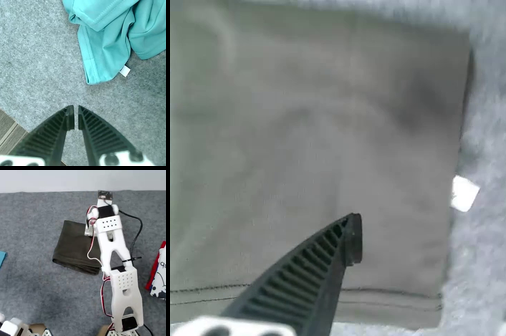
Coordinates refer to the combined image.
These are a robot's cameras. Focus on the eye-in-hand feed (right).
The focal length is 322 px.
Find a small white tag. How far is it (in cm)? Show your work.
Location: (465, 194)
Endpoints: (454, 208), (468, 179)
Size in pixels = √((468 - 454)² + (208 - 179)²) = 32 px
True size ≈ 1.8 cm
Distance from the camera = focal length · true size / size in pixels = 322 · 1.8 / 32 = 18.1 cm
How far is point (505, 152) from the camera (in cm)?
17.6
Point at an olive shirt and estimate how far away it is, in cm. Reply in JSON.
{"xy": [307, 143], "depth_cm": 18.8}
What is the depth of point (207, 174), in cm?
19.8
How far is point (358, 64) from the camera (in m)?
0.174
